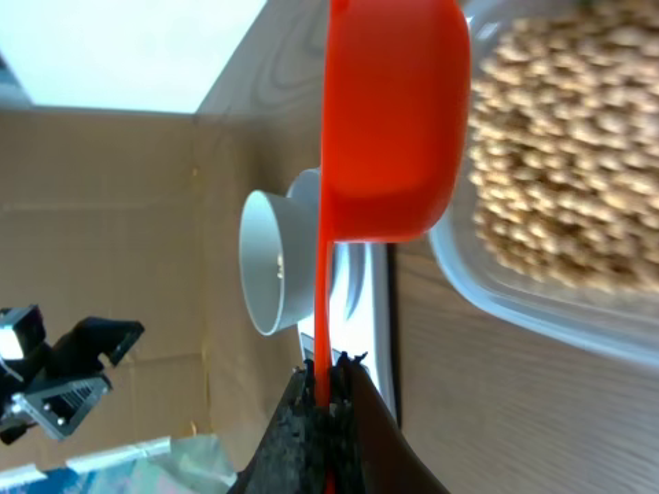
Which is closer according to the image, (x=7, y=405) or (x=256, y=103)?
(x=7, y=405)

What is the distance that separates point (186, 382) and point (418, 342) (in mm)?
964

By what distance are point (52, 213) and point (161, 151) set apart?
286 mm

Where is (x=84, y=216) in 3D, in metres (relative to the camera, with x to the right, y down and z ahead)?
(-0.574, -0.072, 1.022)

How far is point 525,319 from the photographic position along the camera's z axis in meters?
0.147

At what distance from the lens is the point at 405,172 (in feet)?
0.310

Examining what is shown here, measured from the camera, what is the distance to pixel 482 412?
0.271 metres

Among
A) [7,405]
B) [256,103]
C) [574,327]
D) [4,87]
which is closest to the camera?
[574,327]

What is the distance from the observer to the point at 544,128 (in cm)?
15.8

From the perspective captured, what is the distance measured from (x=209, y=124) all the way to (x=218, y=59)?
19.6 centimetres

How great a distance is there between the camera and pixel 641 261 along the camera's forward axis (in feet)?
0.461

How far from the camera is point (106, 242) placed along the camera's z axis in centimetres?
104.4

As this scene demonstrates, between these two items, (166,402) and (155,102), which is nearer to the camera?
(155,102)

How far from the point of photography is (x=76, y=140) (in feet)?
3.324

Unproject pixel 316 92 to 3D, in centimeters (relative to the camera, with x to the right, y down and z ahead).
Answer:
(-1.4, -15.8, 45.5)

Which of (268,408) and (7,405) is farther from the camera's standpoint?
(268,408)

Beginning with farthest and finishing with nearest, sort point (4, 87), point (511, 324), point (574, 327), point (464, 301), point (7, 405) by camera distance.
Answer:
point (4, 87), point (7, 405), point (464, 301), point (511, 324), point (574, 327)

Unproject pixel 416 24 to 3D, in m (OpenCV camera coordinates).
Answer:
(0.018, -0.045, 0.090)

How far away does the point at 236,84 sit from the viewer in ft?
2.399

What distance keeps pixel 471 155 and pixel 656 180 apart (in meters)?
0.064

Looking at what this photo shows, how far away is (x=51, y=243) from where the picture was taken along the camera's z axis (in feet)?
3.259

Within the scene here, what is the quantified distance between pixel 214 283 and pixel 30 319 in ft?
1.676

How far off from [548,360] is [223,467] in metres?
1.171
